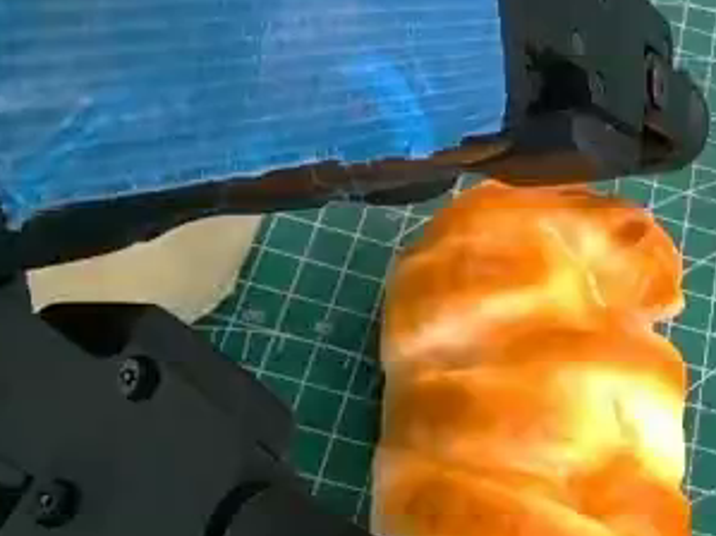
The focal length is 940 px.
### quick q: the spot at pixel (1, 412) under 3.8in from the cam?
yes

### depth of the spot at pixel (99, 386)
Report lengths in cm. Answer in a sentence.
Measured from the camera, the spot at pixel (99, 386) is 8.2cm away.

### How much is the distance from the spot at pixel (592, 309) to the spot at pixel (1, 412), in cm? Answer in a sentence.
The direct distance between the spot at pixel (592, 309) and the spot at pixel (1, 412) works out to 11.7cm.

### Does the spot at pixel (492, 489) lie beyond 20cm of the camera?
no

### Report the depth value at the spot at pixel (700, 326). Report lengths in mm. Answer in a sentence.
The camera sees the spot at pixel (700, 326) at a depth of 216mm.

